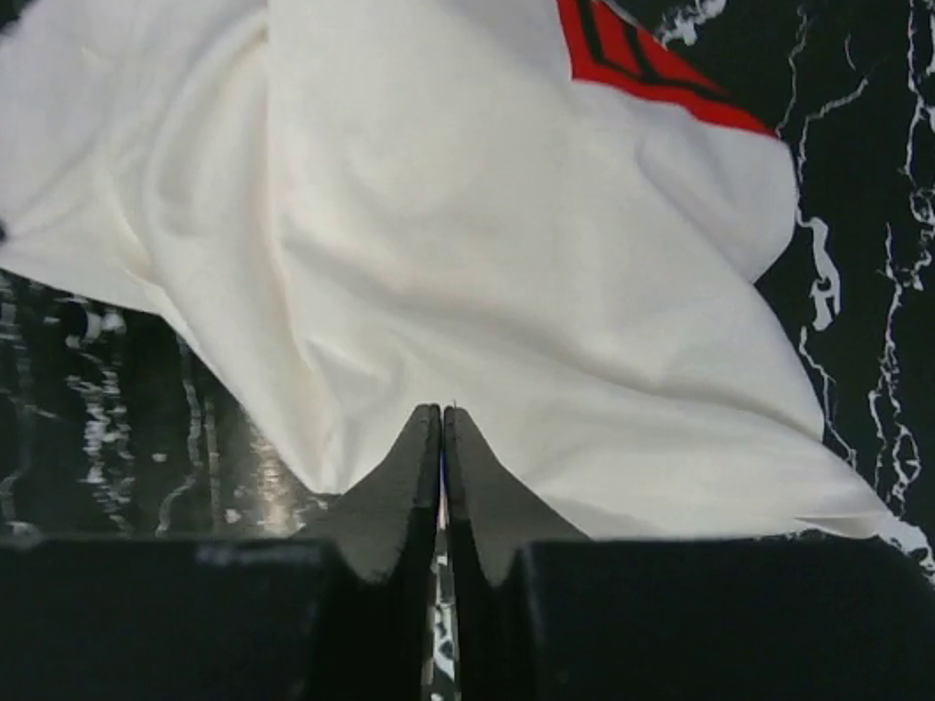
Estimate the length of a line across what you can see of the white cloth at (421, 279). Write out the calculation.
True span ≈ 19.8 cm
Opposite edges: (290, 466), (571, 67)
Span in the image = √((571 - 290)² + (466 - 67)²) = 488 px
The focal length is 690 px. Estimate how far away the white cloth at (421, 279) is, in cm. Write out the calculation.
Depth = focal length · true span / span in the image = 690 · 19.8 / 488 = 28.0 cm
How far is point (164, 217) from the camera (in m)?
0.281
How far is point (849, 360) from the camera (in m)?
0.323
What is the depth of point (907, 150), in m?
0.318
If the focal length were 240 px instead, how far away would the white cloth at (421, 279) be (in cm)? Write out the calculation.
Depth = focal length · true span / span in the image = 240 · 19.8 / 488 = 9.7 cm
